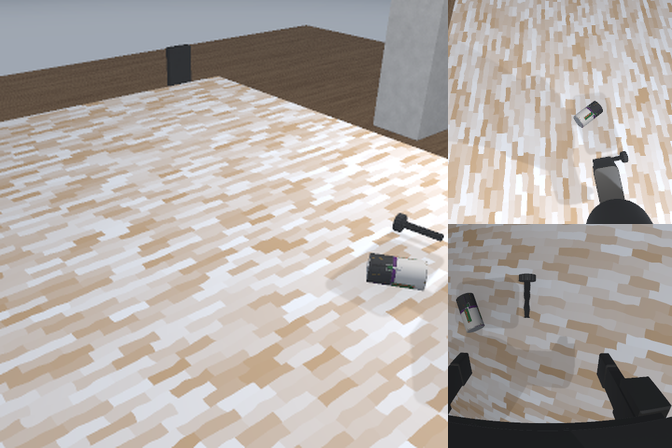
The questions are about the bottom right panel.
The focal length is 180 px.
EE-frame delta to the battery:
left by 0.11 m, up by 0.00 m and forward by 0.16 m
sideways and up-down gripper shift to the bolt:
left by 0.02 m and up by 0.03 m
